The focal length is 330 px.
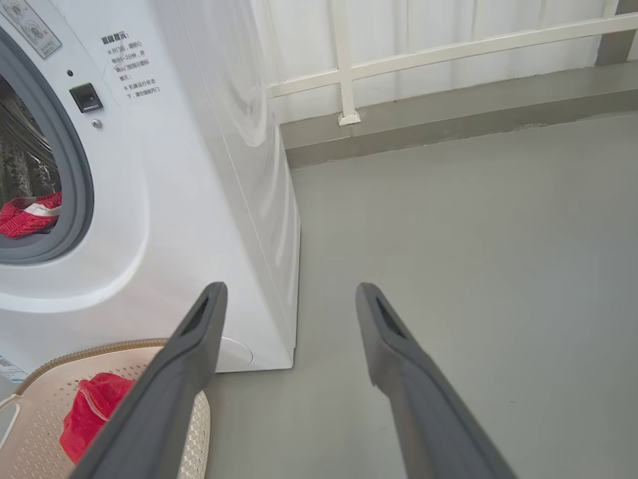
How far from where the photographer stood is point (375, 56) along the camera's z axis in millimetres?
1053

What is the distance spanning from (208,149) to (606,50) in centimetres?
135.6

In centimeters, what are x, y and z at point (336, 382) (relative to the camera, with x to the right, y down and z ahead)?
(2.7, 22.3, 51.7)

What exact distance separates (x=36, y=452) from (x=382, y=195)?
85.1cm

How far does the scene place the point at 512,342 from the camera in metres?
0.527

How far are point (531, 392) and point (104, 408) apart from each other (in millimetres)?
575

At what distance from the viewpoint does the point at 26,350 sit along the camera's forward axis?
0.489 metres

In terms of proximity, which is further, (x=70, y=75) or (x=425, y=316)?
(x=425, y=316)

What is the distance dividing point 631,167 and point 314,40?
0.873m

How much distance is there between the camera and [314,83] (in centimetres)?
102.8

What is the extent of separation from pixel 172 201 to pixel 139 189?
3.7 centimetres

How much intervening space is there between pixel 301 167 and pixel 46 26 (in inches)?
34.42

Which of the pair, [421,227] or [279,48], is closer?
[421,227]

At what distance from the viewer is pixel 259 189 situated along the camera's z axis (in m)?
0.441

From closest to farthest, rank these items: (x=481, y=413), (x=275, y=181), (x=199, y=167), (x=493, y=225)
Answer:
(x=199, y=167)
(x=481, y=413)
(x=275, y=181)
(x=493, y=225)

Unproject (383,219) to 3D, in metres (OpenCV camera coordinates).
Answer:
(0.153, -0.049, 0.806)

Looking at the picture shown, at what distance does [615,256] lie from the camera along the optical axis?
0.614m

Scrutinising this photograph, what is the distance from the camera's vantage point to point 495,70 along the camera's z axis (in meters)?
1.137

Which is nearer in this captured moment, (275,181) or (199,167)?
(199,167)

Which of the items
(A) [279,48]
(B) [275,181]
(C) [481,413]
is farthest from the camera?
(A) [279,48]

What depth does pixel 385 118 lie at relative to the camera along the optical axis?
1.095m

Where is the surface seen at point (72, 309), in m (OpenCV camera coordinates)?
(-0.347, 0.100, 0.420)

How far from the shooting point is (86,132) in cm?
28.3
